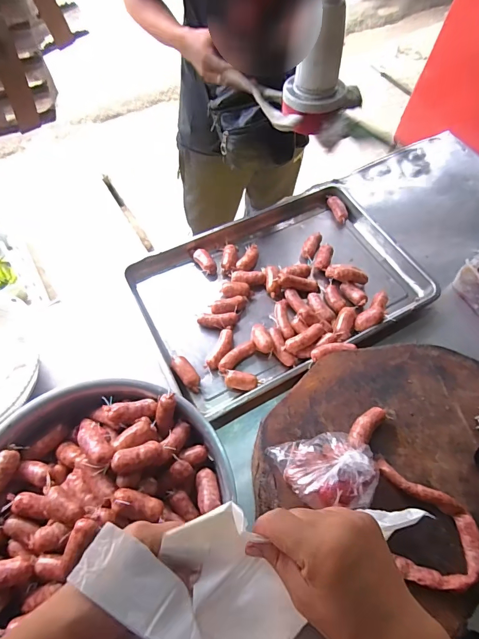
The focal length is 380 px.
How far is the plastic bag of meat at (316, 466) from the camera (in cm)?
52.1
